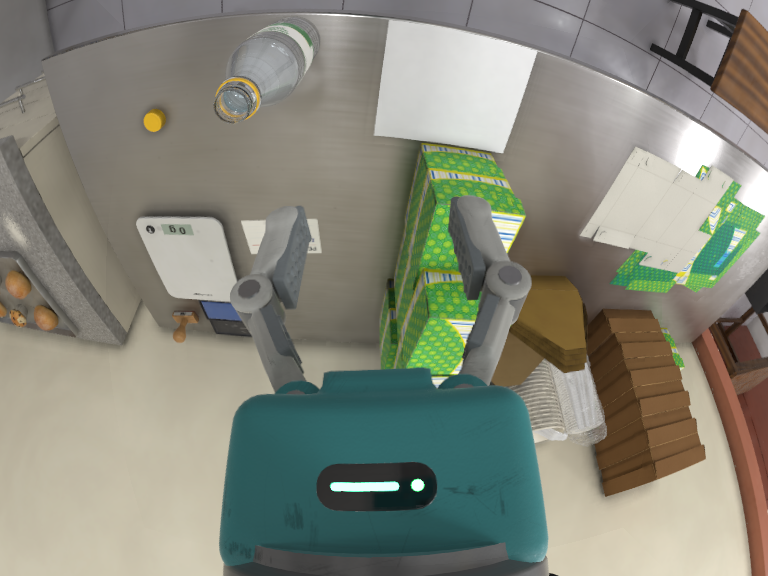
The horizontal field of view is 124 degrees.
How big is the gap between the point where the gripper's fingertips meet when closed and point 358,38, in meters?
0.336

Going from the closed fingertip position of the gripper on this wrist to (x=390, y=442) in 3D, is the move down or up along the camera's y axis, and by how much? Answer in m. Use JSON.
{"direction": "down", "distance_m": 0.045}

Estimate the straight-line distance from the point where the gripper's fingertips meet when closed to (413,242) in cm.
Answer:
34.4

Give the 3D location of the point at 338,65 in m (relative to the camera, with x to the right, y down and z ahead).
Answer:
(-0.053, -0.259, 0.354)

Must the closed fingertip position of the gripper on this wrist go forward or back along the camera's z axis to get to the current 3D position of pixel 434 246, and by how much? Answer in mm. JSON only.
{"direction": "forward", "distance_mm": 273}

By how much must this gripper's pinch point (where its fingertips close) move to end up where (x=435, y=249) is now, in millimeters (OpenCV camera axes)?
(60, -24, 277)

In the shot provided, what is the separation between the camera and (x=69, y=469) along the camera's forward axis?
50.4cm

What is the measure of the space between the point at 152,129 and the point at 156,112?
2.6 cm

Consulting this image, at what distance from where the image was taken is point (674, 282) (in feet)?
2.229

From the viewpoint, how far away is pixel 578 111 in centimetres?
38.9

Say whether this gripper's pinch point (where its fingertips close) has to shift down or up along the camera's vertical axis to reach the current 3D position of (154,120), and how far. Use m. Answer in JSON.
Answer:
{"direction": "up", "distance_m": 0.204}

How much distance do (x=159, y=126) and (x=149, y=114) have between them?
23 millimetres

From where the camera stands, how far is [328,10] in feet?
1.032

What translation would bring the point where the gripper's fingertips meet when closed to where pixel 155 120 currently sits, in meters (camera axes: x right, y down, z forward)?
(-0.304, -0.204, 0.250)

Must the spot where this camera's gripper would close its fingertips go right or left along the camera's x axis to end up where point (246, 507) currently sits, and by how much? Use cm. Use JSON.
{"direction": "left", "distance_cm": 2.1}

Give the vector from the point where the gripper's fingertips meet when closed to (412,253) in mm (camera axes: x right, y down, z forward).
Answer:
(39, -25, 342)

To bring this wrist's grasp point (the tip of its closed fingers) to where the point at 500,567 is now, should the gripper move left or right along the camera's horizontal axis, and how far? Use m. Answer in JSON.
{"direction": "right", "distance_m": 0.019}

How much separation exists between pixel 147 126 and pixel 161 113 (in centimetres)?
2.8

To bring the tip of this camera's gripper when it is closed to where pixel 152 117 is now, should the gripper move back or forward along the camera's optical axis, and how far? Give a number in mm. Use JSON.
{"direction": "forward", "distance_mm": 245}

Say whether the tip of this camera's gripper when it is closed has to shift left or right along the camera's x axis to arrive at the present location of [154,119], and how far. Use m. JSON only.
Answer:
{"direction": "left", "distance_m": 0.305}
